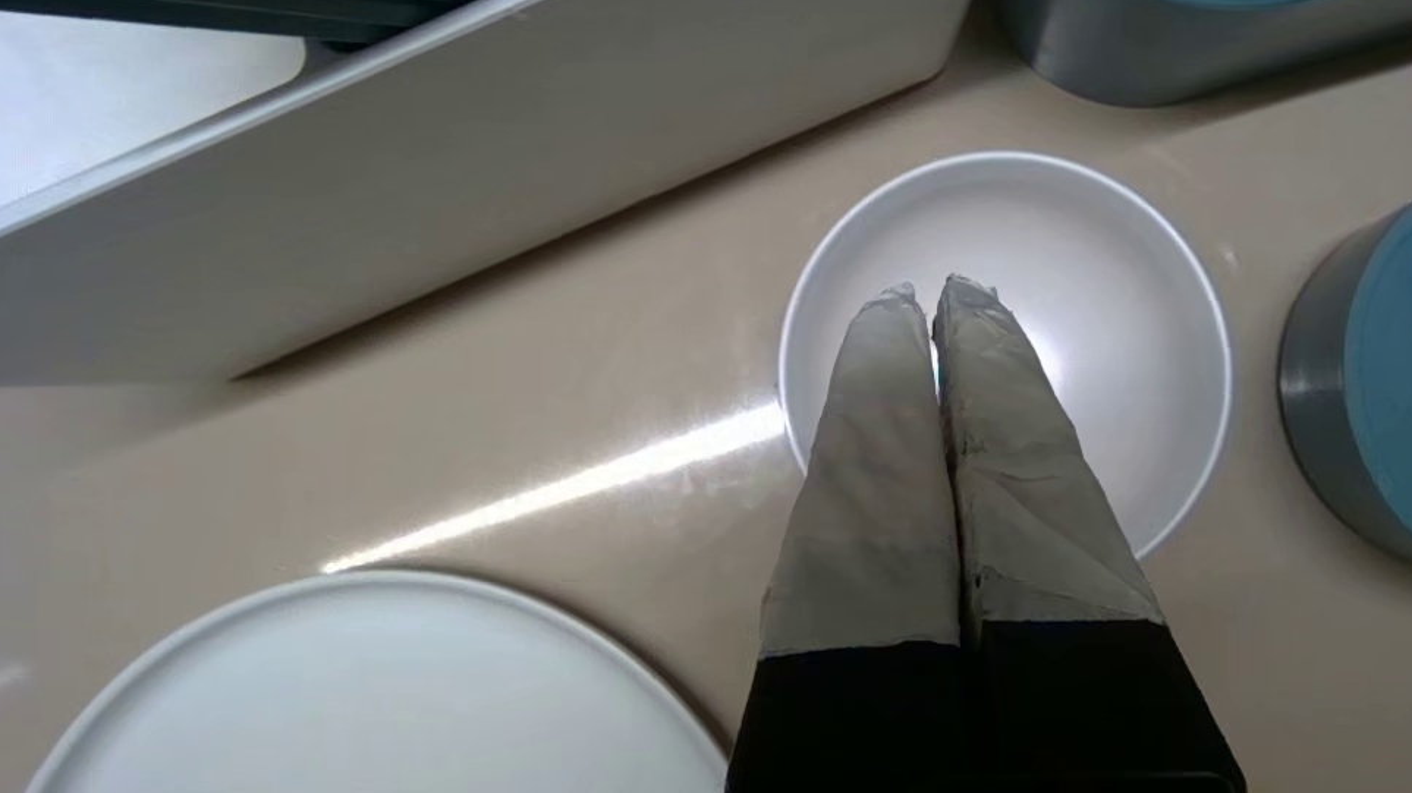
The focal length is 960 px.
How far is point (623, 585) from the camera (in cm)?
30.5
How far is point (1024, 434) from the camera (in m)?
0.106
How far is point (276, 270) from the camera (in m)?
0.234
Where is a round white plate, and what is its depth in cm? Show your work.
Position in the image: (390, 713)
Edges: (66, 734), (687, 707)
Size in pixels = sqrt((687 - 66)^2 + (734 - 707)^2) = 622 px
Actual size ≈ 19.3 cm
Distance from the camera = focal length * actual size / size in pixels = 960 * 19.3 / 622 = 29.8 cm
